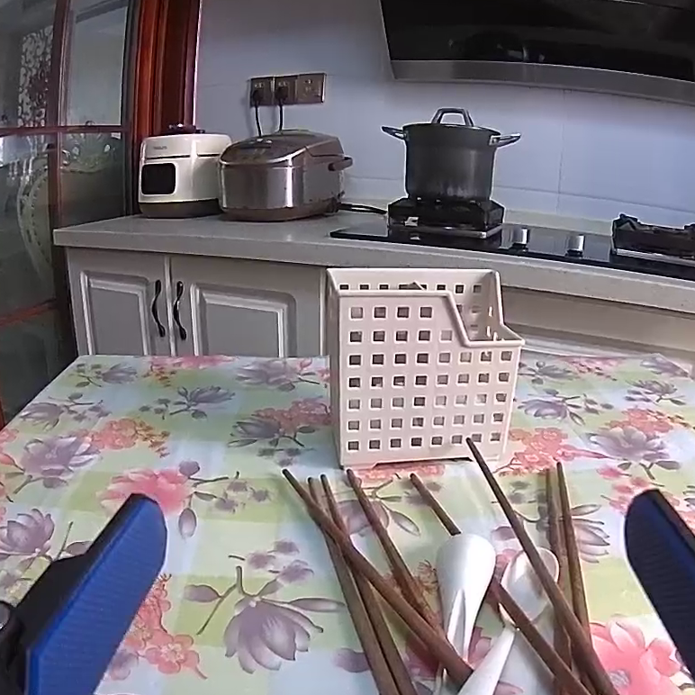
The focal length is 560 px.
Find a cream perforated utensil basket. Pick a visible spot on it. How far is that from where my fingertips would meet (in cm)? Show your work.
Where the fingertips would meet: at (395, 488), depth: about 13.1 cm
Cream perforated utensil basket: at (422, 367), depth: about 42.1 cm
Ahead = object depth - fingertip depth = 42.1 - 13.1 = 29.0 cm
Right of the fingertips: about 2.0 cm
Down from the fingertips: about -1.6 cm
Straight-line distance = sqrt(ahead^2 + right^2 + down^2) = sqrt(29.0^2 + 2.0^2 + (-1.6)^2) = 29.1 cm
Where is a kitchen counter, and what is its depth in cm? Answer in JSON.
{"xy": [219, 233], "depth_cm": 108.7}
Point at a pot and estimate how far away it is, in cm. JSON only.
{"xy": [453, 159], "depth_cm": 107.6}
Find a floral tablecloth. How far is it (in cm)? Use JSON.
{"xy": [184, 437], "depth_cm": 47.1}
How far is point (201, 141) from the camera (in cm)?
131.6
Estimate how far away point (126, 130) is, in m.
1.555
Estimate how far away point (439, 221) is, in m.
1.120
